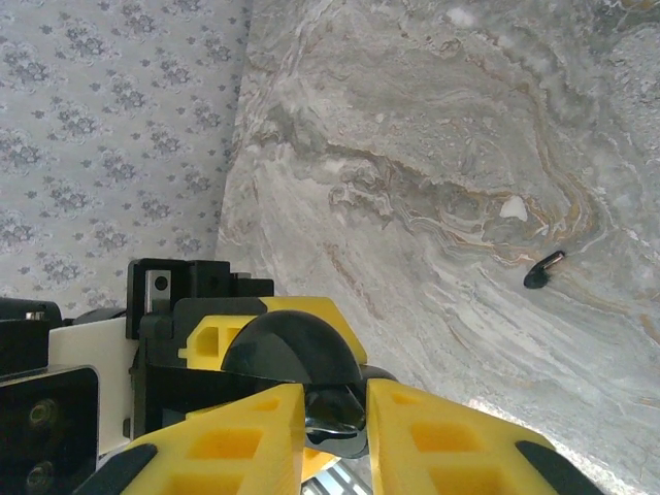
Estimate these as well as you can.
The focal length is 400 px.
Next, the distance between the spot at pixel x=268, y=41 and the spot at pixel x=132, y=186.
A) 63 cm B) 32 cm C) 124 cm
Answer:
B
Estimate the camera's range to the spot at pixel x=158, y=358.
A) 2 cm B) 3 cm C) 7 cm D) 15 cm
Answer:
D
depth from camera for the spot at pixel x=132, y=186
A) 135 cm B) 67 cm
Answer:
B
